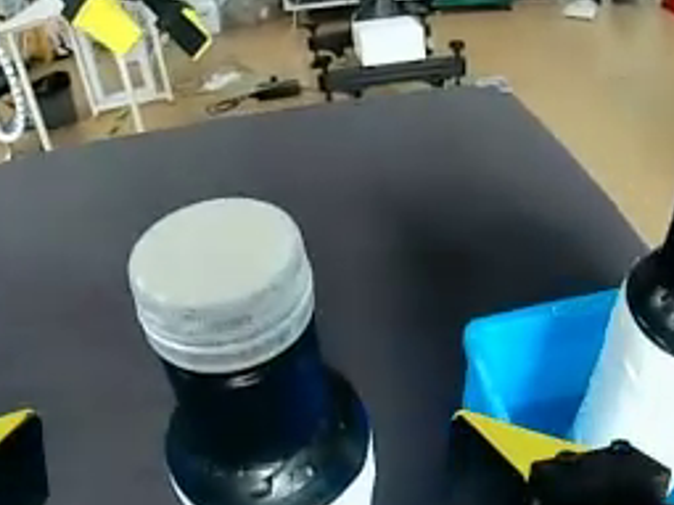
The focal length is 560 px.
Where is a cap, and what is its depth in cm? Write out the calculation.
Position in the image: (223, 276)
Edges: (135, 307), (307, 264)
Apparent span = sqrt((307 - 135)**2 + (307 - 264)**2) = 177 px
Physical span ~ 3.8 cm
Depth = focal length * physical span / apparent span = 560 * 3.8 / 177 = 12.0 cm
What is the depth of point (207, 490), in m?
0.141
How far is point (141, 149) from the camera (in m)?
0.635
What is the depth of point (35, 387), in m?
0.355
